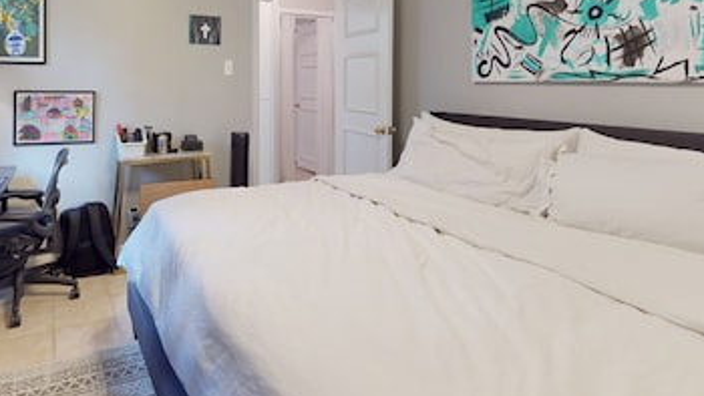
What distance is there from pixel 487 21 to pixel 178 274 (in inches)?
91.8

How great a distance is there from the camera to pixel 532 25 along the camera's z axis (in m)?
2.72

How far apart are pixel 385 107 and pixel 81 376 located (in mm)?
2482

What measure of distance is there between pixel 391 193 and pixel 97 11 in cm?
239

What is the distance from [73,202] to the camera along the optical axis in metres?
3.14

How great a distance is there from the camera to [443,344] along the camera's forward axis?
41.0 inches

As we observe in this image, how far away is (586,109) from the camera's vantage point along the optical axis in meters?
2.61

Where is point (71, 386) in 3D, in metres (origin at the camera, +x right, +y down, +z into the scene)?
(-1.13, 0.75, 1.89)

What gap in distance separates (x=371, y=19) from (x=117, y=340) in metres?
2.67

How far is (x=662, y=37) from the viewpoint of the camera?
7.41 ft

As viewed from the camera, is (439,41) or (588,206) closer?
(588,206)

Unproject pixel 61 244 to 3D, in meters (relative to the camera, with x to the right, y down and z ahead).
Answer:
(-1.85, 0.30, 2.90)

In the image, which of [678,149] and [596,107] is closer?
[678,149]

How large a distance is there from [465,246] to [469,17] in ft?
6.14

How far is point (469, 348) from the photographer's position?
1041 millimetres

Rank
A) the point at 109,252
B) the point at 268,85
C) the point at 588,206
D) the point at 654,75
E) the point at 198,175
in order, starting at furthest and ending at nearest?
the point at 268,85, the point at 198,175, the point at 109,252, the point at 654,75, the point at 588,206

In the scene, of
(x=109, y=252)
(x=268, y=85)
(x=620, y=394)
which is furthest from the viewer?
(x=268, y=85)

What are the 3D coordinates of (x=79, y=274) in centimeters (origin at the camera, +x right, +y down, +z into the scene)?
(-176, 50, 298)

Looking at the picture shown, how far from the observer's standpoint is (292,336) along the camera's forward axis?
1.03 meters

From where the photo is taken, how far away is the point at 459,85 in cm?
326

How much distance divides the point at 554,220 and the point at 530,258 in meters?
0.55

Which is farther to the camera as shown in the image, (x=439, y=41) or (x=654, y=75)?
(x=439, y=41)

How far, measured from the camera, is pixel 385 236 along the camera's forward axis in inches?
68.2
